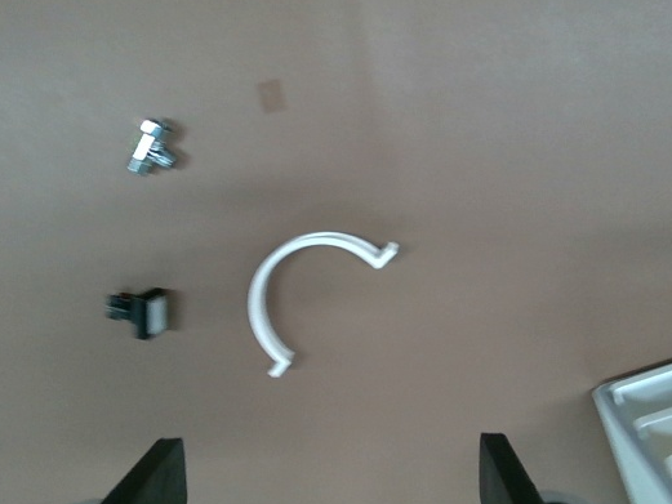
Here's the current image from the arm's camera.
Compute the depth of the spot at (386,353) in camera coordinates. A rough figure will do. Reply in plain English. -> Its depth is about 0.56 m.
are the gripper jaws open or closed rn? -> open
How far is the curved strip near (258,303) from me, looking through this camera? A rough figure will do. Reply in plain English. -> I'd say 0.54 m.
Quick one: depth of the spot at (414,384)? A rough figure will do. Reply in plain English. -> About 0.57 m.
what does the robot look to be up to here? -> picking up small parts
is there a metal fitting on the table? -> Yes, there's a shiny metal fitting at the upper left.
